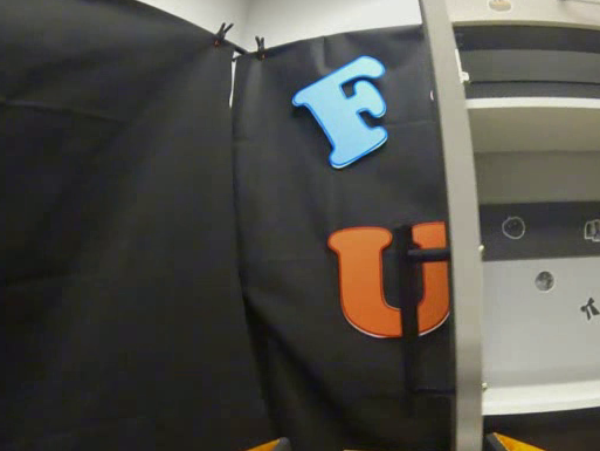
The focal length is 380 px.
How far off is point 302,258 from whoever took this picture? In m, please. 0.934 m
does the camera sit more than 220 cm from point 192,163 No
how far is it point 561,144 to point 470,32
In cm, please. 27.1 cm
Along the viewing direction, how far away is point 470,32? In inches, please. 16.4 in
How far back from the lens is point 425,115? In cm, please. 83.4 cm
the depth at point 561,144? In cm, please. 50.4 cm
